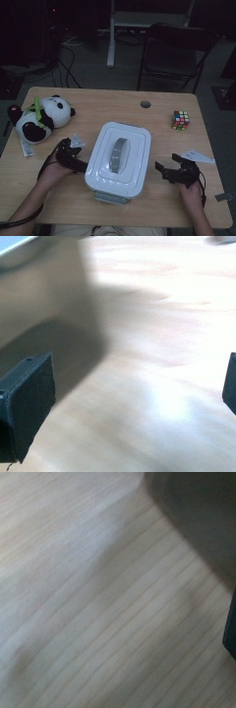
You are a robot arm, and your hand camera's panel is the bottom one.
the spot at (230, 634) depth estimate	9.5 cm
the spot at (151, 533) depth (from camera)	14.9 cm
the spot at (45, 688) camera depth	11.2 cm
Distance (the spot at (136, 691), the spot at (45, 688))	3.9 cm
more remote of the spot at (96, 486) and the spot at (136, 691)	the spot at (96, 486)
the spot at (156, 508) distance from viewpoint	15.6 cm
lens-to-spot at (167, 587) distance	13.8 cm
